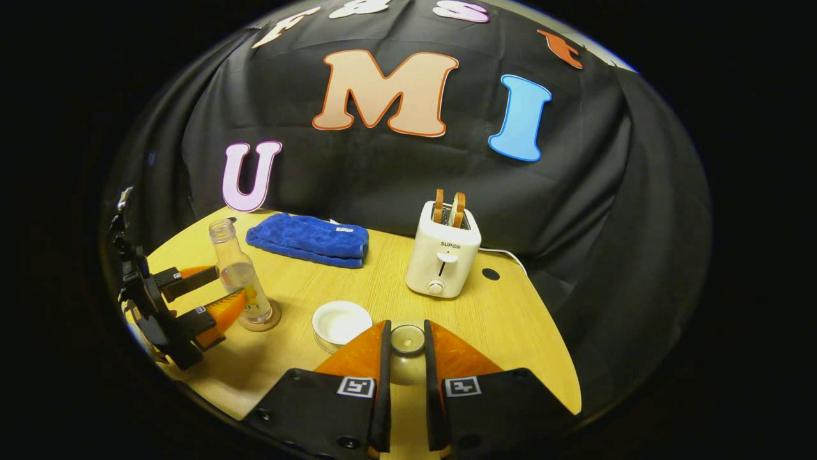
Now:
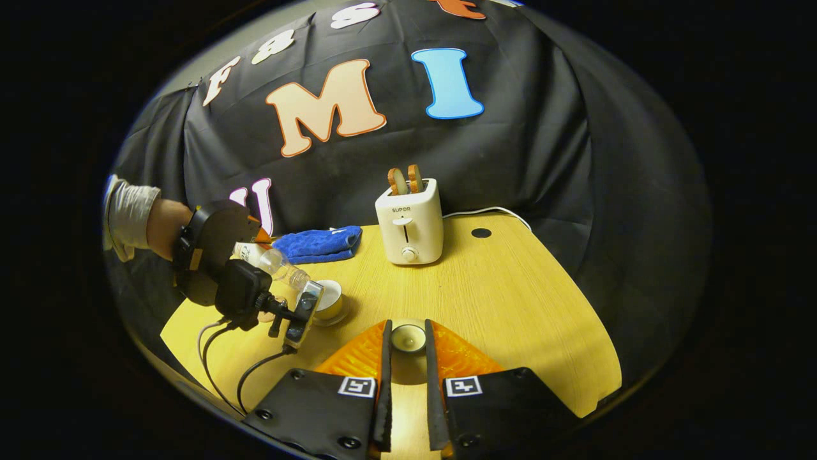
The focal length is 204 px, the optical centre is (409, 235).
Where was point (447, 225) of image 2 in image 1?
hidden
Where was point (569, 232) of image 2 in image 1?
[554, 287]
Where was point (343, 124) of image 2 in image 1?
[398, 117]
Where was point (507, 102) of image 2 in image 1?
[563, 159]
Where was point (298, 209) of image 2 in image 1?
[299, 187]
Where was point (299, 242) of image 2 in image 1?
[296, 229]
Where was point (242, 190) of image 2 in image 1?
[244, 146]
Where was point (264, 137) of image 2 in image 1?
[300, 97]
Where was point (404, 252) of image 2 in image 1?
[433, 285]
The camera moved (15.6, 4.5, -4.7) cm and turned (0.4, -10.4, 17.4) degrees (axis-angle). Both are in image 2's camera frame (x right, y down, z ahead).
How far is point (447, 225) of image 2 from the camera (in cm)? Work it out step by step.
In image 1: hidden, so can't triangulate
Depth by eye ≈ 63.3 cm
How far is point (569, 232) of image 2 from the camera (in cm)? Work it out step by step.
In image 1: (554, 287)
Lens distortion: too large to triangulate
Depth by eye ≈ 56.1 cm
